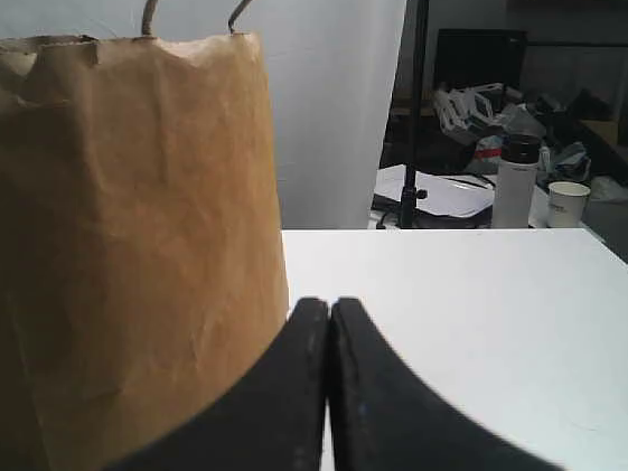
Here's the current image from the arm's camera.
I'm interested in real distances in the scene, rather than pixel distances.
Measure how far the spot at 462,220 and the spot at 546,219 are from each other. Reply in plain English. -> Just about 17.6 cm.
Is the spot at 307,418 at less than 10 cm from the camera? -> Yes
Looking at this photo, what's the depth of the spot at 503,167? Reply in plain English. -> I'd estimate 104.4 cm.
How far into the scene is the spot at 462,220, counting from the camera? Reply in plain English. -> Close to 110.5 cm.
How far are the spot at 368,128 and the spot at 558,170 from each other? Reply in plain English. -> Close to 129.7 cm.
